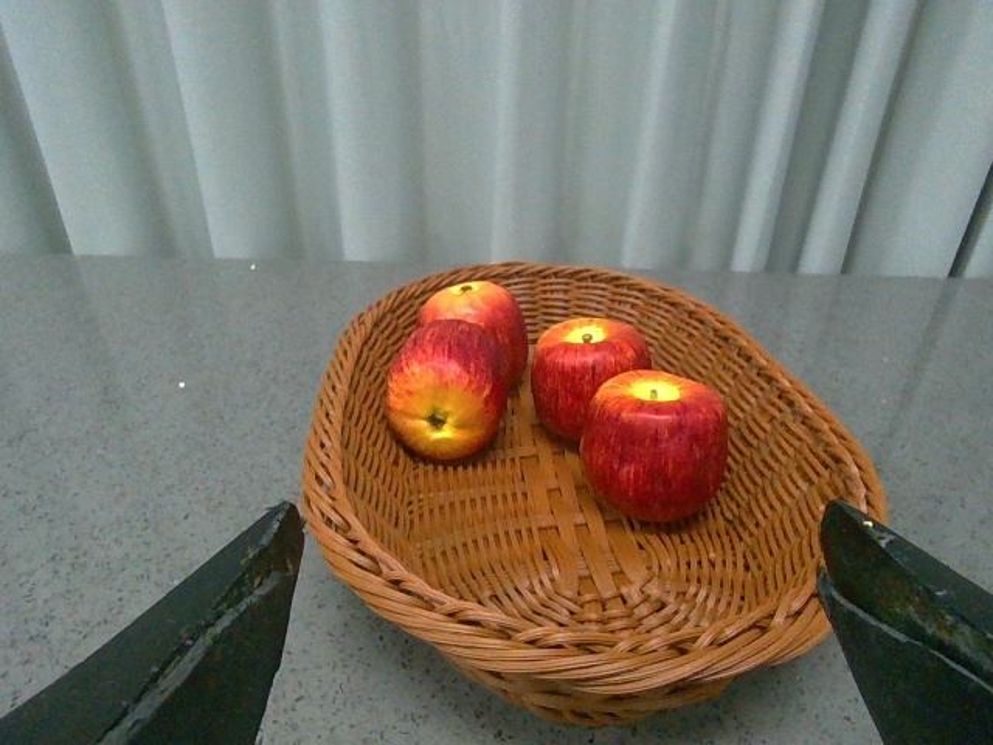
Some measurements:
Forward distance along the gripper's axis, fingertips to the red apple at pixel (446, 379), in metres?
0.193 m.

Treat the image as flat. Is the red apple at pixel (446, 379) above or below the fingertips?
Above.

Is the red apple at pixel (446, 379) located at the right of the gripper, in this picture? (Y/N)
N.

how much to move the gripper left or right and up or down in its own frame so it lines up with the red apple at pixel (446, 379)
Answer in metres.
Left: 0.034 m and down: 0.085 m.

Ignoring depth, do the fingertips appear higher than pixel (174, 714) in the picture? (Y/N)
Y.

